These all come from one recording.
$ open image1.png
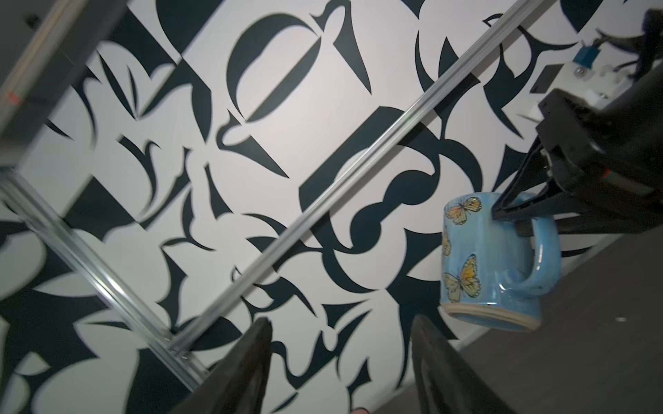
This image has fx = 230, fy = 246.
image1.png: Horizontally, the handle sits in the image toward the right.
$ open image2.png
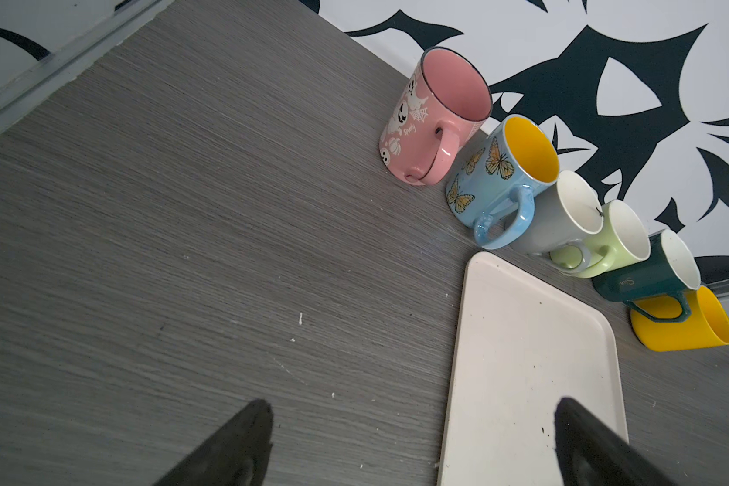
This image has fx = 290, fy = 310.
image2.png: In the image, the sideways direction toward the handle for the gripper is right.
